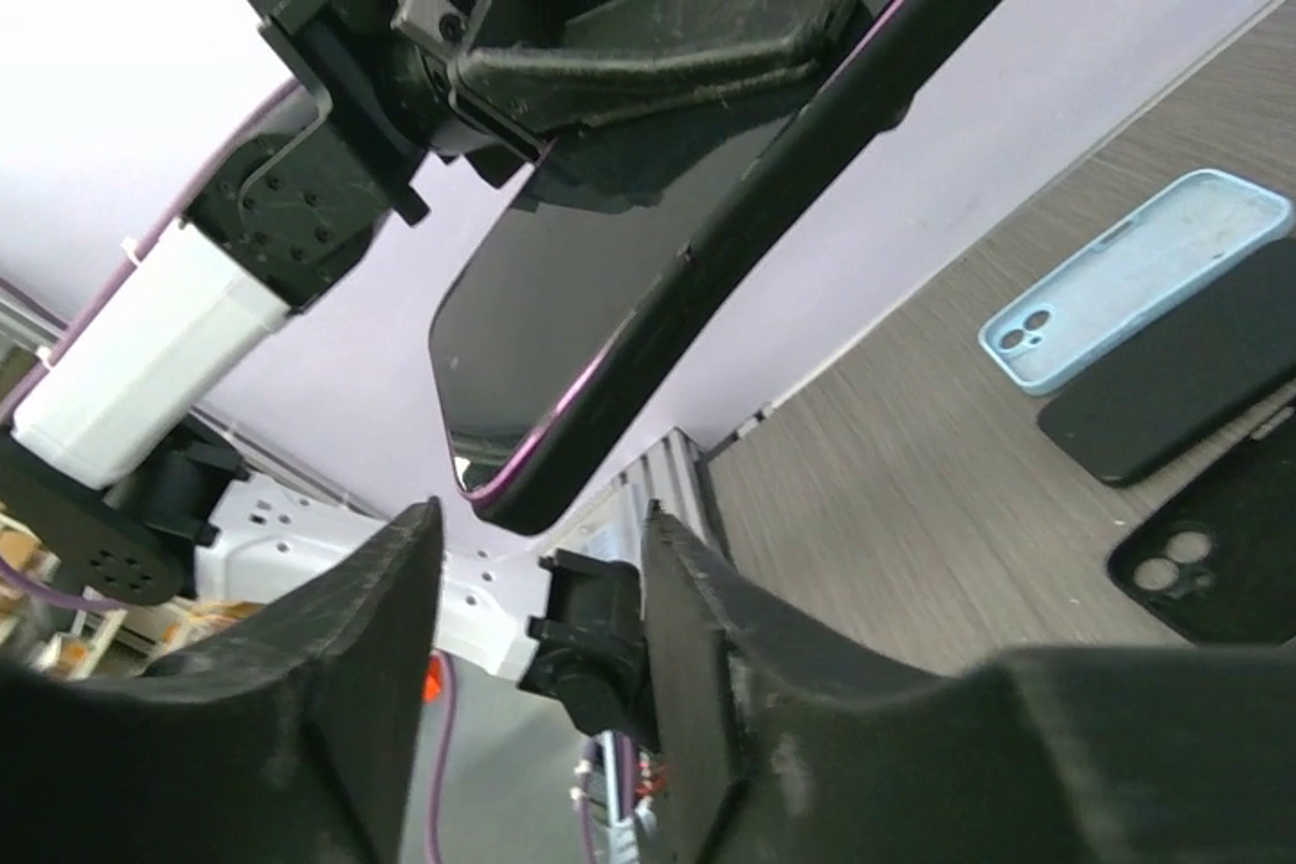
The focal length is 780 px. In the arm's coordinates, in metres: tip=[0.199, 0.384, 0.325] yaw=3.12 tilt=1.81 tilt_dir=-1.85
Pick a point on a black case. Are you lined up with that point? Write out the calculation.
Black case: at (1237, 521)
Where the gripper would land if it went straight down: (539, 522)
Gap right in the picture: about 0.128 m
Gap up in the picture: about 0.153 m
Picture right, in the arm's axes = (cos(yaw), sin(yaw)) = (cos(3.12), sin(3.12)) = (-1.000, 0.022)
Picture up, in the arm's axes = (-sin(yaw), cos(yaw)) = (-0.022, -1.000)
Move = gap right * picture right + gap up * picture up = 0.128 * (-1.000, 0.022) + 0.153 * (-0.022, -1.000) = (-0.131, -0.150) m
Goal = tip + move = (0.199, 0.384) + (-0.131, -0.150) = (0.068, 0.234) m
Length of the move = sqrt((-0.131)^2 + (-0.150)^2) = 0.199 m
Lined up (within 0.02 m)? 0.199 >= 0.02, so no
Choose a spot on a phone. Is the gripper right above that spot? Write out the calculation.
Phone: at (1226, 350)
Where the gripper would land if it went straight down: (539, 522)
Gap right in the picture: about 0.184 m
Gap up in the picture: about 0.230 m
Picture right, in the arm's axes = (cos(yaw), sin(yaw)) = (cos(3.12), sin(3.12)) = (-1.000, 0.022)
Picture up, in the arm's axes = (-sin(yaw), cos(yaw)) = (-0.022, -1.000)
Move = gap right * picture right + gap up * picture up = 0.184 * (-1.000, 0.022) + 0.230 * (-0.022, -1.000) = (-0.189, -0.226) m
Goal = tip + move = (0.199, 0.384) + (-0.189, -0.226) = (0.010, 0.158) m
Length of the move = sqrt((-0.189)^2 + (-0.226)^2) = 0.295 m
Lined up (within 0.02 m)? 0.295 >= 0.02, so no
